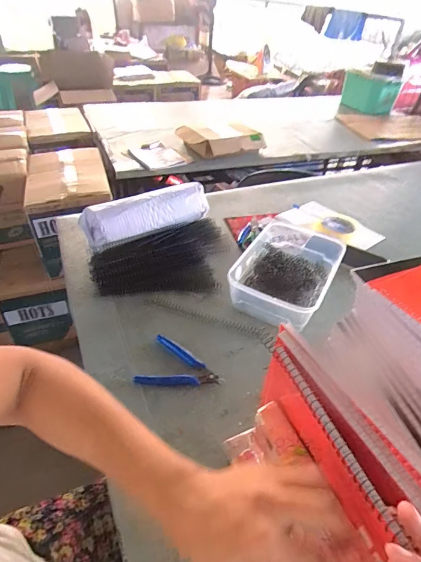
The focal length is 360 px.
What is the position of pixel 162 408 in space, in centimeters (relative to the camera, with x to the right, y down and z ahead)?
(-6.6, 17.5, 48.8)

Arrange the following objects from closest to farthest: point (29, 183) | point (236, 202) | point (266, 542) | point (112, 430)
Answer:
point (266, 542)
point (112, 430)
point (236, 202)
point (29, 183)

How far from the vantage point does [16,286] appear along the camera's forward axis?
4.560 feet

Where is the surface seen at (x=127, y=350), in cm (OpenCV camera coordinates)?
(-13.1, 10.9, 56.0)

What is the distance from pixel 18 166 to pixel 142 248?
1.163 meters

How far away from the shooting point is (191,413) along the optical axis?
48.3cm

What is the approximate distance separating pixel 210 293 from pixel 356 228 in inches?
16.04

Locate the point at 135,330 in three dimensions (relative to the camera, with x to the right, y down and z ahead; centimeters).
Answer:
(-12.5, 8.2, 59.5)

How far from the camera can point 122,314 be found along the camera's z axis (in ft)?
2.046

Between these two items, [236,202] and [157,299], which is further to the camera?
[236,202]

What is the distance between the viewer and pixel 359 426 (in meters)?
0.277

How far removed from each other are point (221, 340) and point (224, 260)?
230mm

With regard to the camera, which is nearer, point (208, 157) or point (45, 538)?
point (45, 538)

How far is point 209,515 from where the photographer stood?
0.803 feet

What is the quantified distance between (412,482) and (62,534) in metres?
0.474

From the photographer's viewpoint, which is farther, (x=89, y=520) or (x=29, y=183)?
(x=29, y=183)

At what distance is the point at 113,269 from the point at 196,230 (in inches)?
8.23

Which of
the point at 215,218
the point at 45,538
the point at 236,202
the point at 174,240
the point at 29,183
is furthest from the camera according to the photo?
the point at 29,183

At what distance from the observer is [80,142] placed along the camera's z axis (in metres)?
1.726

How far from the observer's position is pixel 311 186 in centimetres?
106.2

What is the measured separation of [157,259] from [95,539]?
456 millimetres

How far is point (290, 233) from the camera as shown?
858mm

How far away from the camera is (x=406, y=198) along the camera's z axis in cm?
102.4
